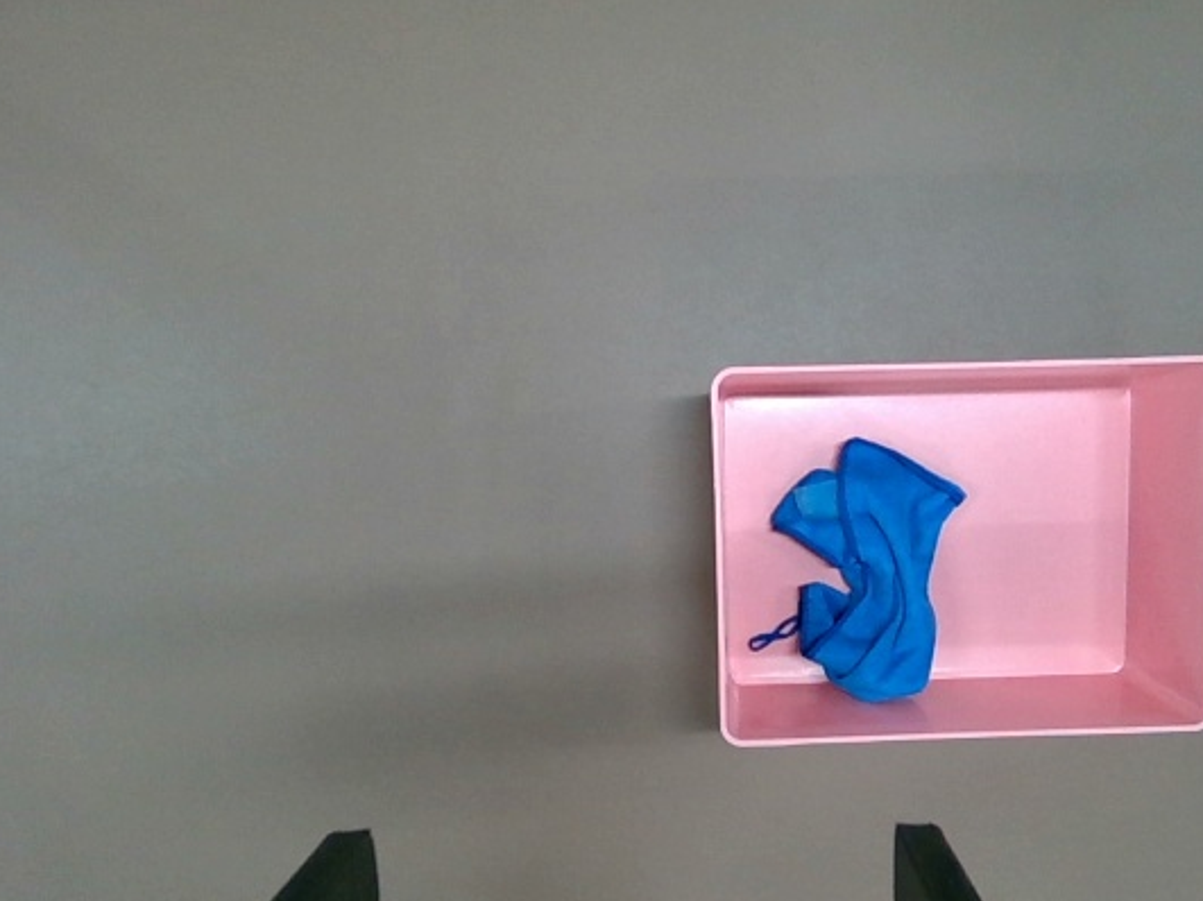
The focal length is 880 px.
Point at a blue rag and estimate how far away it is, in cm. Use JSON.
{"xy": [873, 515], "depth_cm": 62.0}
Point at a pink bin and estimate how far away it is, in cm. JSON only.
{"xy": [1074, 578], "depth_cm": 65.1}
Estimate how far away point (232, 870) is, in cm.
67.6
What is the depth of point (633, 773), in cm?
66.8
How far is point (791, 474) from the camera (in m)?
0.643
